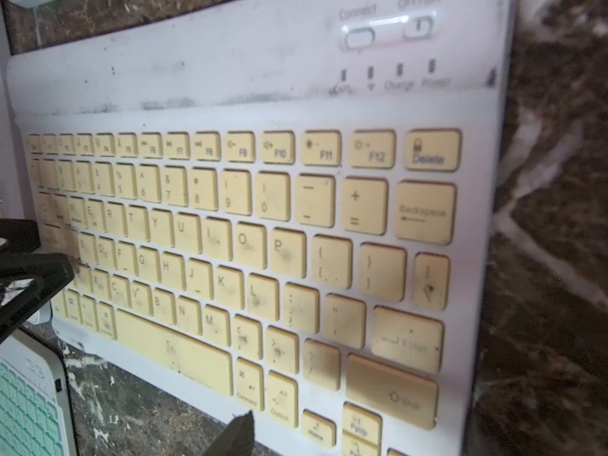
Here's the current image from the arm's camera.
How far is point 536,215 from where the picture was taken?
2.8 inches

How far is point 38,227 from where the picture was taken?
8.7 inches

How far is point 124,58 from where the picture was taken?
5.9 inches

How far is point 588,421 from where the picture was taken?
2.7 inches

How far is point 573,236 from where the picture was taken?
2.7 inches

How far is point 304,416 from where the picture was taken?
4.7 inches

